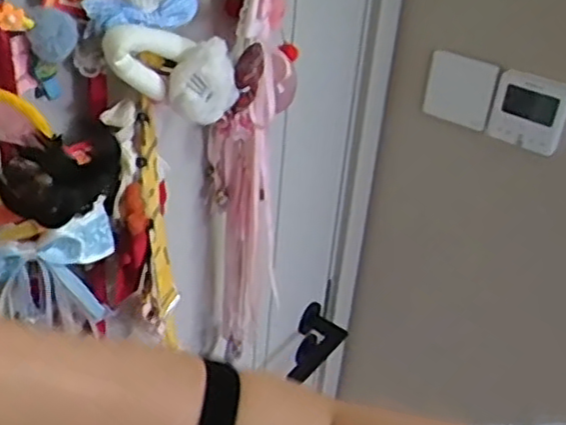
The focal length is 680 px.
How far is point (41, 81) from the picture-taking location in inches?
16.32

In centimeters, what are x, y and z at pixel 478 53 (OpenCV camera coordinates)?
(24.4, -19.8, 83.9)

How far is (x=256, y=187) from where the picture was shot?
65.6 cm

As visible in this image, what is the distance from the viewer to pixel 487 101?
2.795ft

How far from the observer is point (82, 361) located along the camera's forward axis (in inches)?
13.14

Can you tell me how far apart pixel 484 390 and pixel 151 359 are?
3.238ft

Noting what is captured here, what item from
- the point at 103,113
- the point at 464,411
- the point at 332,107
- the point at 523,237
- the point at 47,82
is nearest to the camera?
the point at 47,82

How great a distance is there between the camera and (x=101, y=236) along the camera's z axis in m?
0.485

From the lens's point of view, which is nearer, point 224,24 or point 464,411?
point 224,24

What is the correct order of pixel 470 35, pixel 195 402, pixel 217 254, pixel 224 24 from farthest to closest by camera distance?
pixel 470 35
pixel 217 254
pixel 224 24
pixel 195 402

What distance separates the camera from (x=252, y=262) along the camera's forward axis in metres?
0.706

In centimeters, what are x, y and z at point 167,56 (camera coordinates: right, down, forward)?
(-8.0, -10.7, 47.4)

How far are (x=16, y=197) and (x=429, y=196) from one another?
719 millimetres

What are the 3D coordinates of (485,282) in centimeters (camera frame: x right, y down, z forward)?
(33.0, 11.4, 109.8)

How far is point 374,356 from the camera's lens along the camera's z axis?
123.8 cm

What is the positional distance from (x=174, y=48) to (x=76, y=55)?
0.065 meters

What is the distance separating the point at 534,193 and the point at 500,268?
0.180 m

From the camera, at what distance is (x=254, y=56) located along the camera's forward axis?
1.676 feet

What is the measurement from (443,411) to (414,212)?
0.424 m

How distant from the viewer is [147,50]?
1.495 feet

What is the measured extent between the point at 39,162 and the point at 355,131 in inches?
22.93

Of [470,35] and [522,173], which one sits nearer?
[470,35]

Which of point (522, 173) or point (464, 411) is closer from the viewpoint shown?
point (522, 173)
